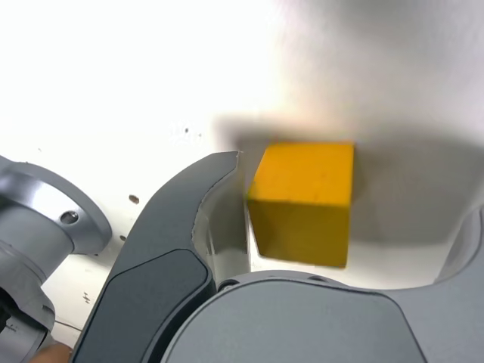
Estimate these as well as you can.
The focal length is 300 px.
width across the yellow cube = 3.7 centimetres.
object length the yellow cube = 5.3 centimetres.
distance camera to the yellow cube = 11.2 centimetres.
